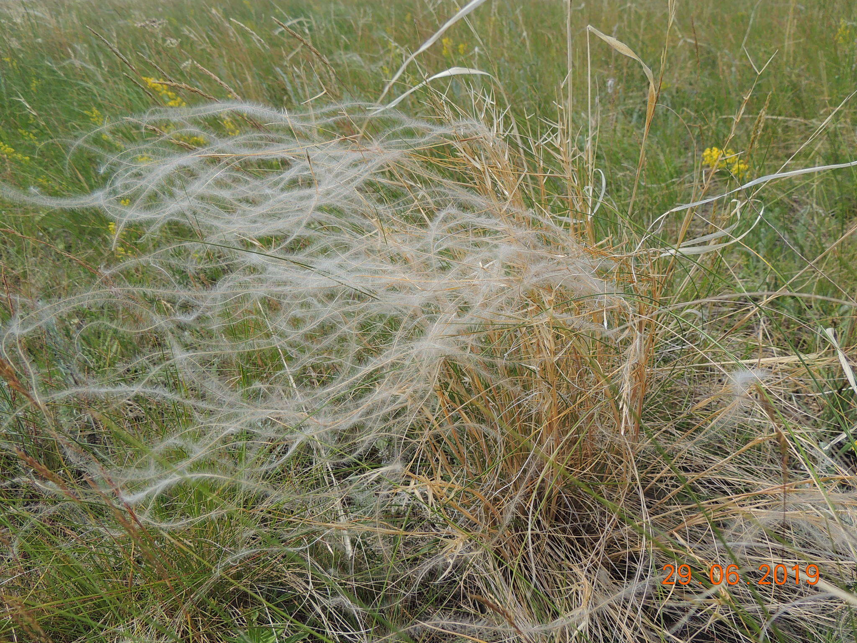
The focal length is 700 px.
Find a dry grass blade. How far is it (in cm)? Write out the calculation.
Location: (433, 78)
Edge pixels: (373, 111), (486, 71)
Apparent size = sqrt((486 - 373)^2 + (111 - 71)^2) = 120 px
Real size ≈ 12.5 cm
Depth = focal length * real size / apparent size = 700 * 12.5 / 120 = 72.9 cm
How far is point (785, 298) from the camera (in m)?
0.946
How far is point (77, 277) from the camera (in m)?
1.017
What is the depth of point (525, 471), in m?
0.714
